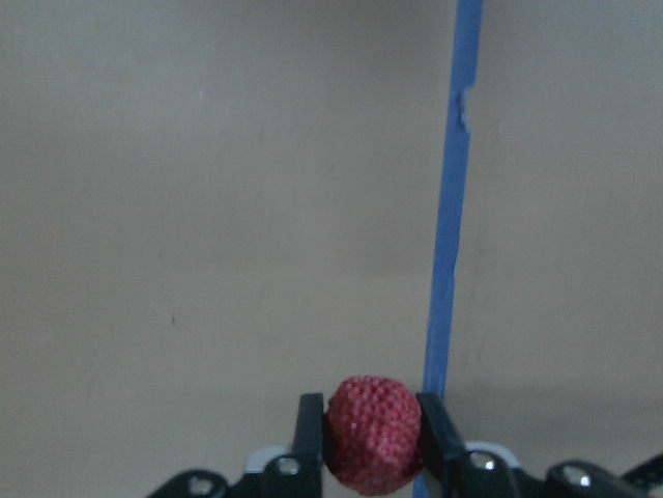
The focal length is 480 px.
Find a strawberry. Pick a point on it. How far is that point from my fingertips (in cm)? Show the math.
Where the fingertips would meet: pixel (369, 424), depth ≈ 16.0 cm
Strawberry: pixel (374, 414), depth ≈ 13.0 cm
Ahead = object depth - fingertip depth = 13.0 - 16.0 = -3.0 cm
Right of the fingertips ≈ -0.1 cm
Down from the fingertips ≈ -1.4 cm
Distance = √(ahead² + right² + down²) = √((-3.0)² + (-0.1)² + (-1.4)²) = 3.3 cm
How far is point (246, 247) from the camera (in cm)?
19.3
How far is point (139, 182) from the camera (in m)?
0.18
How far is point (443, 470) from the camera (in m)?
0.12
